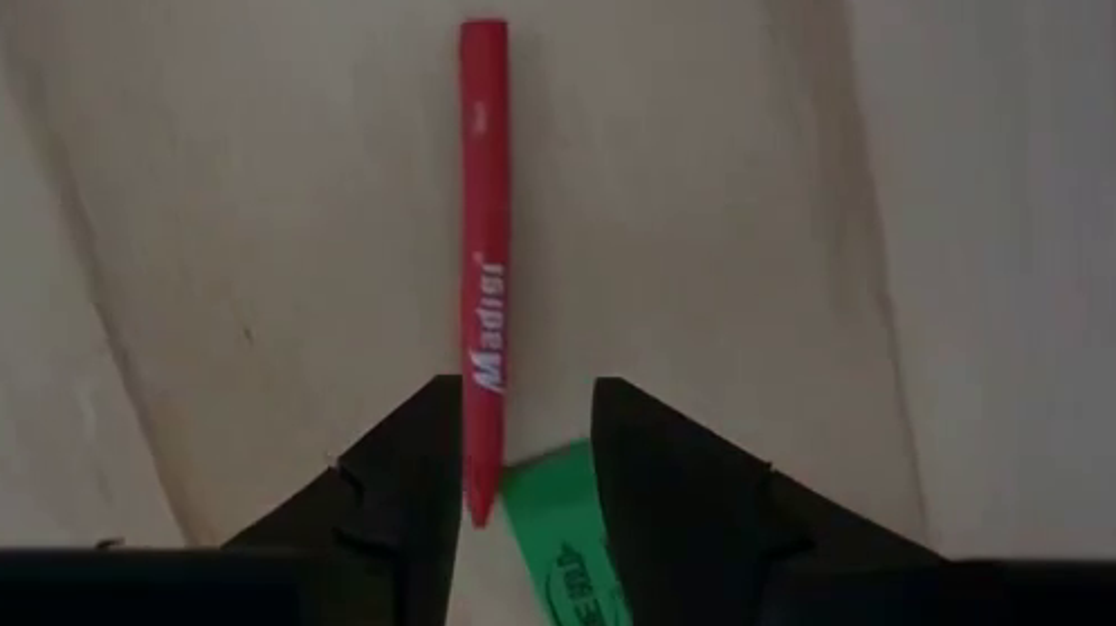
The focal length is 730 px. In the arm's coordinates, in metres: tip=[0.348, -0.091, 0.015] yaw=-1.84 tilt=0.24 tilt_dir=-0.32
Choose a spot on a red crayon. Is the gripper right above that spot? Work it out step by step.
Red crayon: at (483, 263)
Going straight down, the gripper lands at: (529, 379)
Gap right in the picture ≈ -0.008 m
Gap up in the picture ≈ 0.022 m
Picture right, in the arm's axes = (cos(yaw), sin(yaw)) = (cos(-1.84), sin(-1.84)) = (-0.266, -0.964)
Picture up, in the arm's axes = (-sin(yaw), cos(yaw)) = (0.964, -0.266)
Move = gap right × picture right + gap up × picture up = -0.008 × (-0.266, -0.964) + 0.022 × (0.964, -0.266) = (0.023, 0.002) m
Goal = tip + move = (0.348, -0.091) + (0.023, 0.002) = (0.371, -0.089) m
Length of the move = √(0.023² + 0.002²) = 0.023 m
Lined up (within 0.02 m)? 0.023 ≥ 0.02, so no
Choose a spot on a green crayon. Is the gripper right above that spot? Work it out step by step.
Green crayon: at (566, 564)
Going straight down, the gripper lands at: (529, 379)
Gap right in the picture ≈ 0.007 m
Gap up in the picture ≈ -0.036 m
Picture right, in the arm's axes = (cos(yaw), sin(yaw)) = (cos(-1.84), sin(-1.84)) = (-0.266, -0.964)
Picture up, in the arm's axes = (-sin(yaw), cos(yaw)) = (0.964, -0.266)
Move = gap right × picture right + gap up × picture up = 0.007 × (-0.266, -0.964) + (-0.036) × (0.964, -0.266) = (-0.037, 0.003) m
Goal = tip + move = (0.348, -0.091) + (-0.037, 0.003) = (0.311, -0.088) m
Length of the move = √((-0.037)² + 0.003²) = 0.037 m
Lined up (within 0.02 m)? 0.037 ≥ 0.02, so no
